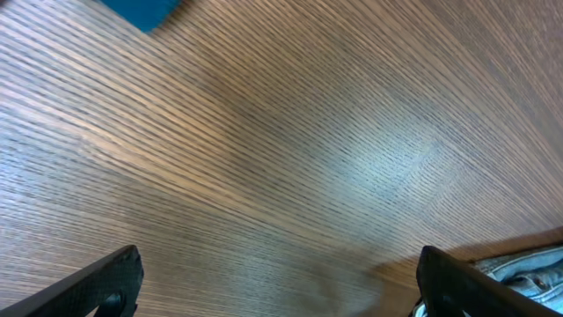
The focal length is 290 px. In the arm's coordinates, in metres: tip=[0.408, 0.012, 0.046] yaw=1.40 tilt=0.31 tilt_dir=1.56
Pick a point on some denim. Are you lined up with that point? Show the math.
Denim: at (529, 269)
Spot straight below the gripper: (246, 182)
Gap right in the image ≈ 0.266 m
Gap up in the image ≈ -0.133 m
Image right, in the arm's axes = (cos(yaw), sin(yaw)) = (cos(1.40), sin(1.40)) = (0.170, 0.985)
Image up, in the arm's axes = (-sin(yaw), cos(yaw)) = (-0.985, 0.170)
Move = gap right × image right + gap up × image up = 0.266 × (0.170, 0.985) + (-0.133) × (-0.985, 0.170) = (0.176, 0.239) m
New position = tip + move = (0.408, 0.012) + (0.176, 0.239) = (0.584, 0.251) m
Distance to move = √(0.176² + 0.239²) = 0.297 m
Lined up (within 0.02 m)? 0.297 ≥ 0.02, so no
